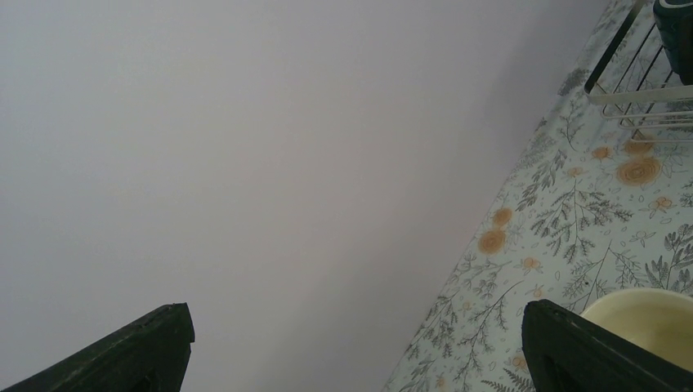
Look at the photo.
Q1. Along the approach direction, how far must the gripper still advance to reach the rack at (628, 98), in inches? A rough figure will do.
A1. 12 inches

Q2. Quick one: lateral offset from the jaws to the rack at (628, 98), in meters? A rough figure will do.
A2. Right 0.28 meters

